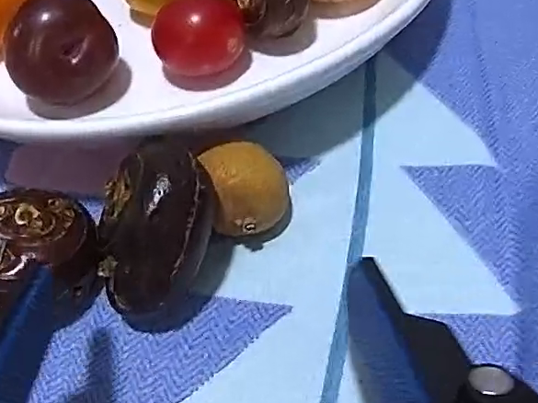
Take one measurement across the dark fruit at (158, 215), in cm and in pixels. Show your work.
True size ≈ 4.7 cm
Edge pixels: (129, 320), (179, 142)
Size in pixels = √((179 - 129)² + (320 - 142)²) = 185 px
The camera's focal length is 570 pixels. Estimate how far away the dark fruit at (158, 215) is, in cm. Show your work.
Distance from the camera = focal length × true size / size in pixels = 570 × 4.7 / 185 = 14.5 cm
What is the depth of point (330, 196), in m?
0.169
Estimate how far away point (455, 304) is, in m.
0.137
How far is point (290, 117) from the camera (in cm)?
19.4
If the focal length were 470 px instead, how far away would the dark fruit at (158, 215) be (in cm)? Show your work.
Distance from the camera = focal length × true size / size in pixels = 470 × 4.7 / 185 = 11.9 cm
